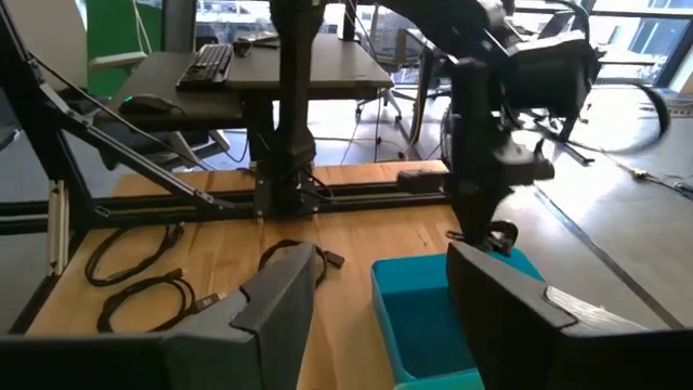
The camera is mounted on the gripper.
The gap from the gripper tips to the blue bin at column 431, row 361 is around 435 mm.
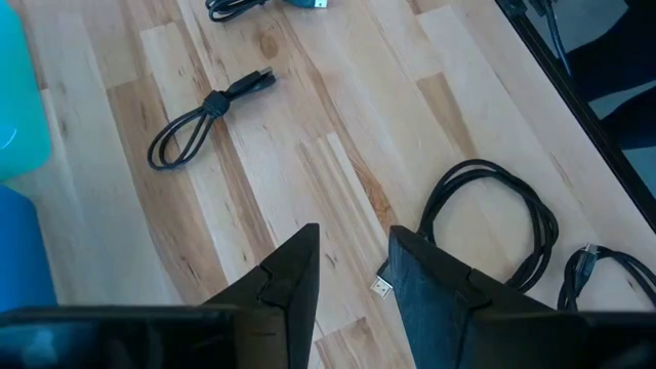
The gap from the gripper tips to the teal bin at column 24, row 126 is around 286 mm.
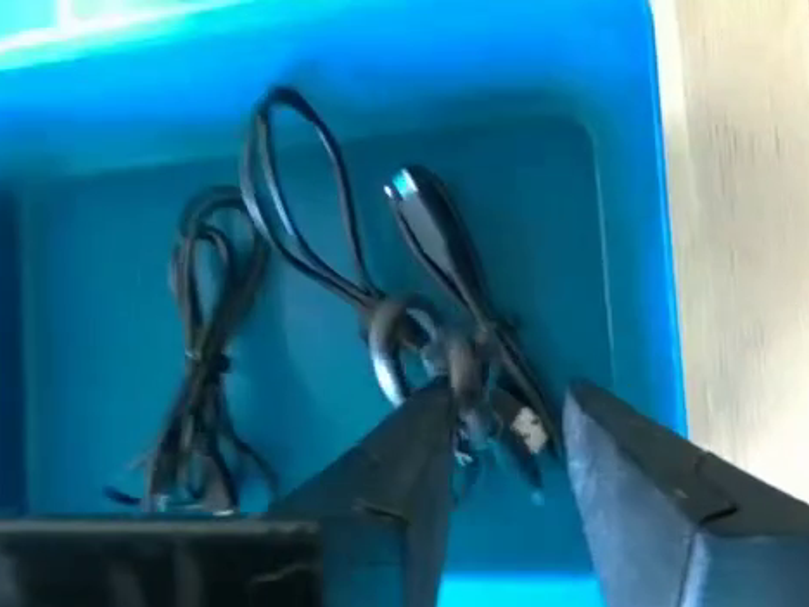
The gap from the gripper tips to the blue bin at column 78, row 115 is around 180 mm.
